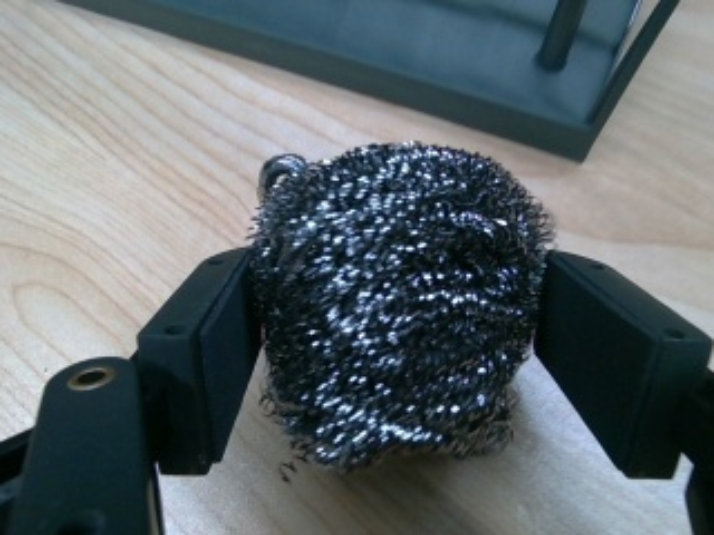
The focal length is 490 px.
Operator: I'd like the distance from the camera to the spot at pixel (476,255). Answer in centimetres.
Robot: It's roughly 8.0 cm from the lens.
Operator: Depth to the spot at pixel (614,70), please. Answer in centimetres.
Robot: Roughly 13.5 cm.
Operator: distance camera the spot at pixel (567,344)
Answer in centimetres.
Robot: Approximately 8.5 cm.
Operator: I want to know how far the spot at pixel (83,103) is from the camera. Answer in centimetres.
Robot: I'd say 16.8 cm.
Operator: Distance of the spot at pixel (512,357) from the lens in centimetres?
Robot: I'd estimate 8.1 cm.
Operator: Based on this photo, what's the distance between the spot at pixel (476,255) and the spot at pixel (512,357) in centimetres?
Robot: Estimated: 1.8 cm.
